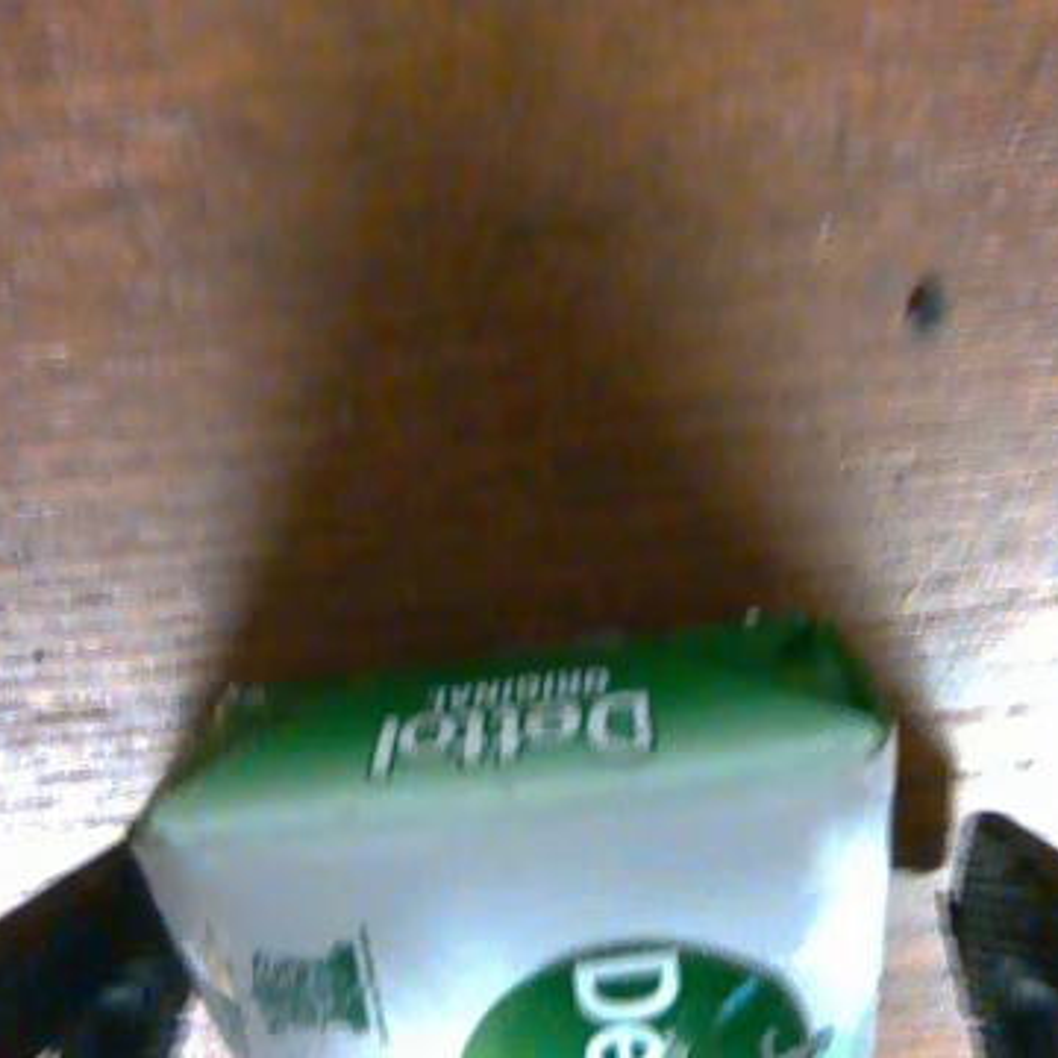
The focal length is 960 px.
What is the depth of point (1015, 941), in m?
0.083
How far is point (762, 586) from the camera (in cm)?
8.9
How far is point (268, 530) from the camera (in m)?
0.086
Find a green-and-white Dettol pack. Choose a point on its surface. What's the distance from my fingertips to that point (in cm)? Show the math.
Where the fingertips would meet: pixel (574, 868), depth ≈ 9.5 cm
Green-and-white Dettol pack: pixel (518, 856), depth ≈ 6.4 cm
Ahead = object depth - fingertip depth = 6.4 - 9.5 = -3.1 cm
Right of the fingertips ≈ -0.3 cm
Down from the fingertips ≈ -1.2 cm
Distance = √(ahead² + right² + down²) = √((-3.1)² + (-0.3)² + (-1.2)²) = 3.3 cm
